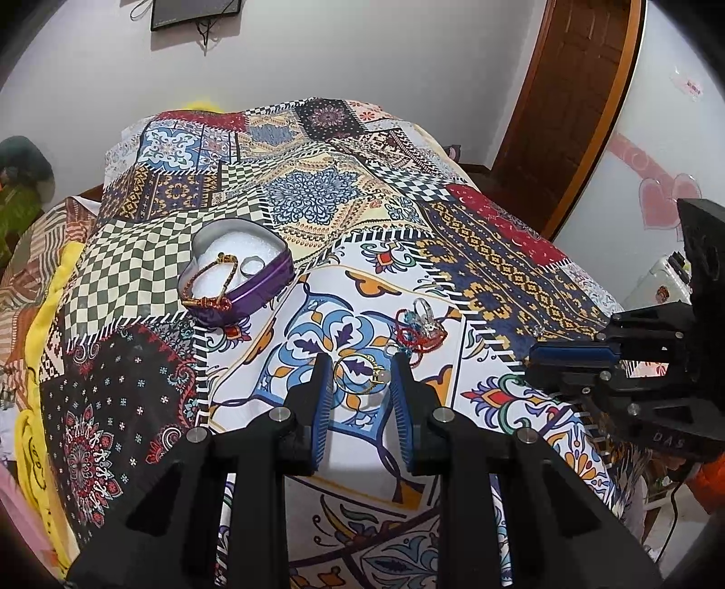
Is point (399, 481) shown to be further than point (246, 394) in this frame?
No

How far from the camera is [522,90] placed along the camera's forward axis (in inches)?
55.32

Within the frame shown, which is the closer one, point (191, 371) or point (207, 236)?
point (191, 371)

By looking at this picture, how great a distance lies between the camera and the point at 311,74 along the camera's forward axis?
3.443ft

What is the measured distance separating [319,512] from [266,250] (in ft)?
0.665

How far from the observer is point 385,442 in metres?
0.119

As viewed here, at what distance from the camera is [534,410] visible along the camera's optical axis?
120 millimetres

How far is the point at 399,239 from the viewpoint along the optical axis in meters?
0.261

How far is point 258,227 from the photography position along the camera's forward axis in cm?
23.7

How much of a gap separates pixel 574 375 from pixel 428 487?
0.095 meters

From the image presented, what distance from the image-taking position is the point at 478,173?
6.613ft

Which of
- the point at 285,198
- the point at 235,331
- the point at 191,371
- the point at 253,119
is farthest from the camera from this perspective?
the point at 253,119

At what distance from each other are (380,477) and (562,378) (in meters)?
0.106

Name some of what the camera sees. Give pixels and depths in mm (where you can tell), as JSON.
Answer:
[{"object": "patchwork bedspread", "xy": [521, 254], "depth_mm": 289}, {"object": "gold bangle", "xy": [363, 369]}, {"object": "purple heart-shaped tin", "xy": [254, 290], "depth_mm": 207}]

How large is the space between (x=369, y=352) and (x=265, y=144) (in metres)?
0.571

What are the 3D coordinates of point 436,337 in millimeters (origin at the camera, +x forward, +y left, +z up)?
(178, -48, -30)

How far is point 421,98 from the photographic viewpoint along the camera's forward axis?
1385 millimetres

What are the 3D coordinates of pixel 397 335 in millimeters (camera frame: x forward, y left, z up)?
(177, -22, -28)
